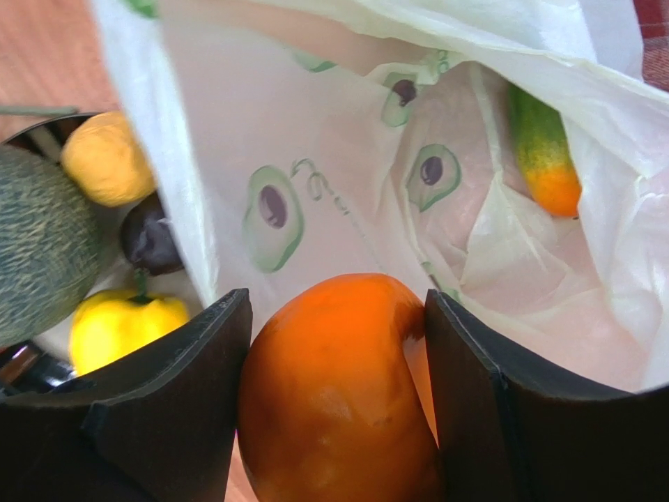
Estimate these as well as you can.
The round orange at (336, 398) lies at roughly 4.3in from the camera.
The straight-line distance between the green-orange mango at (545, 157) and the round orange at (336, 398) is 10.7in.
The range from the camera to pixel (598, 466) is 2.0in.
